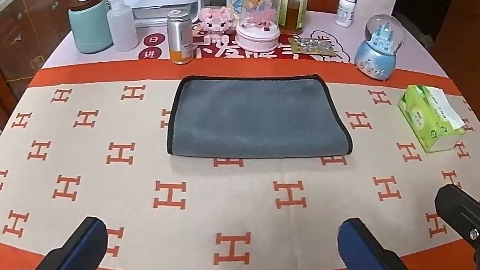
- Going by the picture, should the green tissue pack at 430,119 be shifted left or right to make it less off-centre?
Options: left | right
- left
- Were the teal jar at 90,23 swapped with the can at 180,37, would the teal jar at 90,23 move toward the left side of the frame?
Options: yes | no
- no
